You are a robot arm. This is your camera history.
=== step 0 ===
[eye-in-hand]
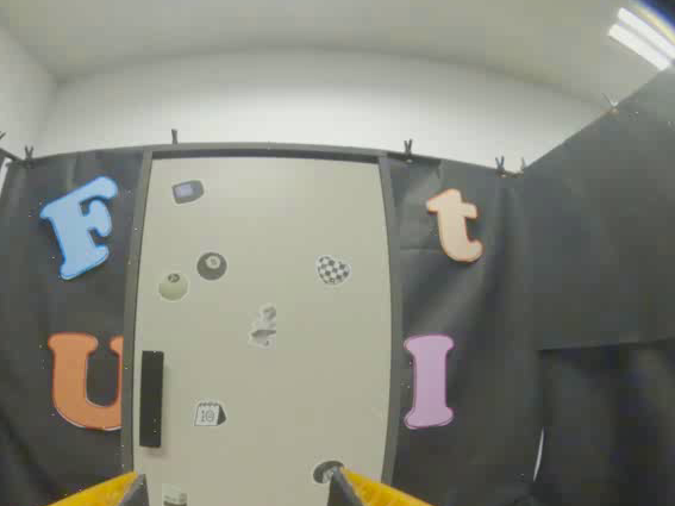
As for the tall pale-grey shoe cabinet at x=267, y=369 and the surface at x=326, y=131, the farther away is the surface at x=326, y=131.
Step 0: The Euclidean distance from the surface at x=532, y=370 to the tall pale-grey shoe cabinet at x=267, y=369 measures 98.8 centimetres.
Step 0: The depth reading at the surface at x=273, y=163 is 67.0 centimetres.
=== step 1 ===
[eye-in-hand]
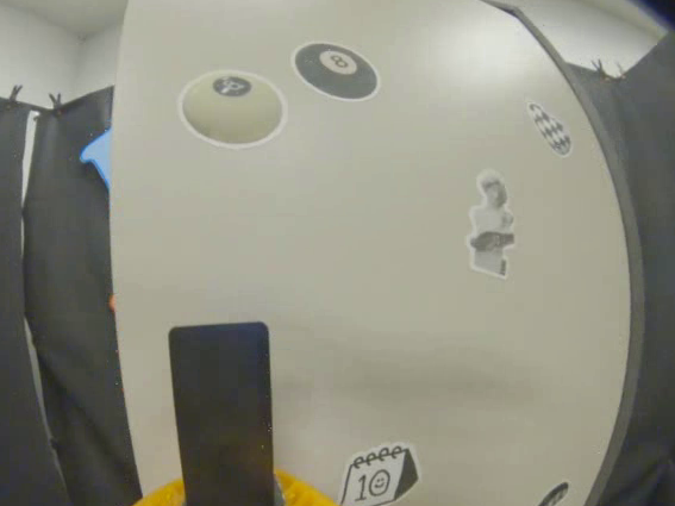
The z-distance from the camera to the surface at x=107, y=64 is 155.8 centimetres.
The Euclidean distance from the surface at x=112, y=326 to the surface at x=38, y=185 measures 55.8 centimetres.
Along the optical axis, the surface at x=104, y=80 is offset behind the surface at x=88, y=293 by 71.6 centimetres.
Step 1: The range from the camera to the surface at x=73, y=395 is 74.3 centimetres.
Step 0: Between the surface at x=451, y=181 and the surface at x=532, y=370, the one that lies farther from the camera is the surface at x=451, y=181.
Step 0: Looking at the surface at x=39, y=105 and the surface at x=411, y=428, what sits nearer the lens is the surface at x=411, y=428.
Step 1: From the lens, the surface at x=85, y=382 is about 75.4 centimetres away.
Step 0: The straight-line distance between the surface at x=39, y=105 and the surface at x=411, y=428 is 274.0 centimetres.
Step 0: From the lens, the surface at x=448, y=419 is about 109.9 centimetres away.
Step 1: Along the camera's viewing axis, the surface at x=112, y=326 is 80.4 centimetres out.
